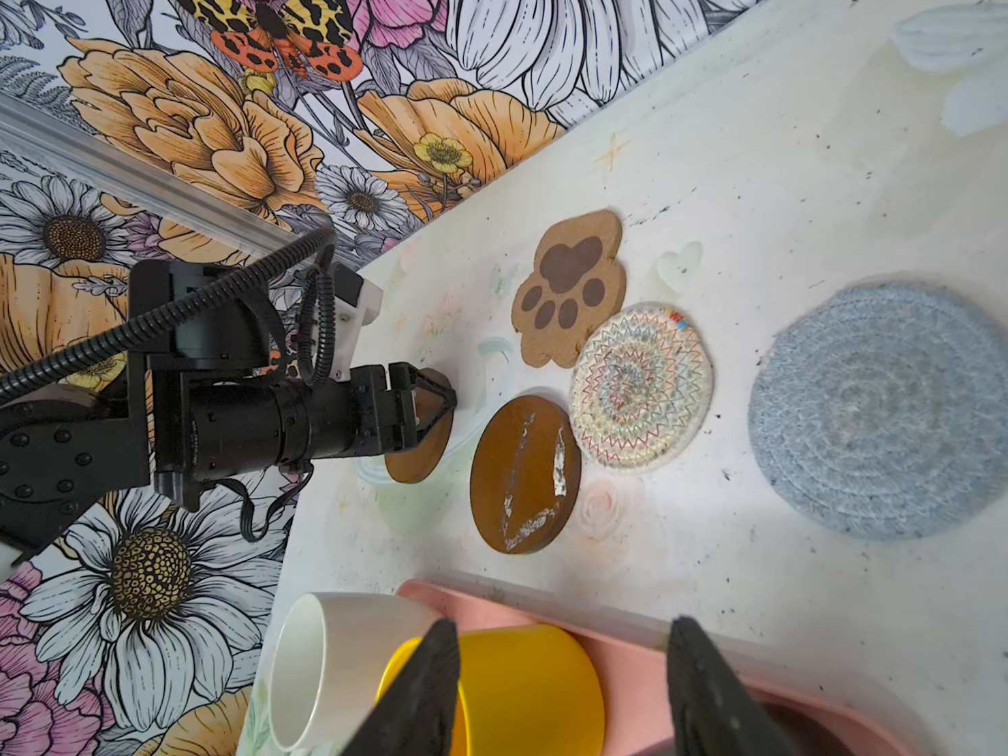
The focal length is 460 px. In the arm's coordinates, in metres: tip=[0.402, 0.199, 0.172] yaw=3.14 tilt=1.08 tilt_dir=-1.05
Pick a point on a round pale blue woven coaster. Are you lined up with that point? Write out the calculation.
Round pale blue woven coaster: at (895, 396)
Spot straight below the gripper: (804, 614)
Error right in the picture ≈ 0.055 m
Error up in the picture ≈ 0.080 m
Picture right, in the arm's axes = (cos(yaw), sin(yaw)) = (cos(3.14), sin(3.14)) = (-1.000, 0.002)
Picture up, in the arm's axes = (-sin(yaw), cos(yaw)) = (-0.002, -1.000)
Move = error right · picture right + error up · picture up = 0.055 · (-1.000, 0.002) + 0.080 · (-0.002, -1.000) = (-0.055, -0.080) m
Goal = tip + move = (0.402, 0.199) + (-0.055, -0.080) = (0.347, 0.119) m
Distance to move = √((-0.055)² + (-0.080)²) = 0.097 m
Lined up (within 0.02 m)? 0.097 ≥ 0.02, so no
